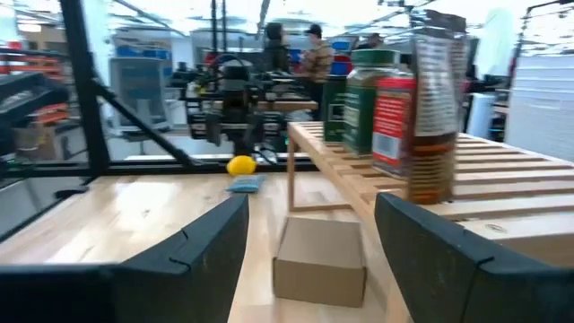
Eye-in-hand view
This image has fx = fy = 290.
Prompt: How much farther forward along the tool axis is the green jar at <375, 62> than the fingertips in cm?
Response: 19.8 cm

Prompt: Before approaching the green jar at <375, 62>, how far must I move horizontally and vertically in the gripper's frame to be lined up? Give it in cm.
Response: right: 7.3 cm / up: 4.8 cm

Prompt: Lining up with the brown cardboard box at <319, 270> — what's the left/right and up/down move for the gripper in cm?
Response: right: 2.5 cm / down: 16.8 cm

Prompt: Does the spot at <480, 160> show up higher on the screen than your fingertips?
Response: yes

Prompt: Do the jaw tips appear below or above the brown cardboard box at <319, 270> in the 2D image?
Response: above

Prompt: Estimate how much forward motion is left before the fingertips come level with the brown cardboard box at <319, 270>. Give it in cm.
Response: 16.3 cm

